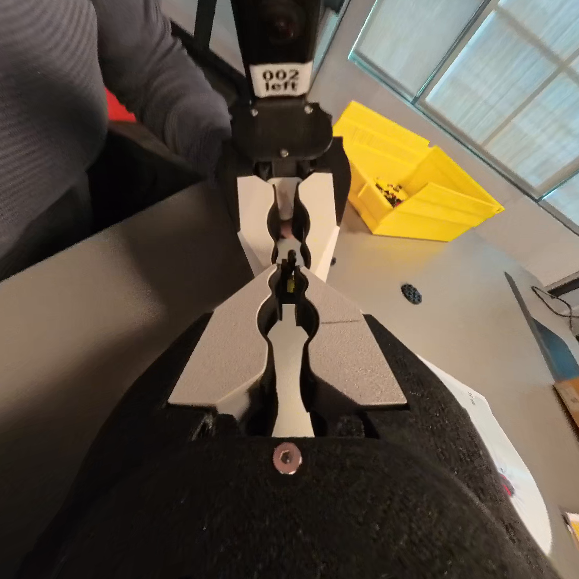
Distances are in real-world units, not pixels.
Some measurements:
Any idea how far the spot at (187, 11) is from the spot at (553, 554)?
3.41 m
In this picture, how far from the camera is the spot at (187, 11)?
2.10 m
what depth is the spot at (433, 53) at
2.01 m
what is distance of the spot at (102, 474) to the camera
0.05 m
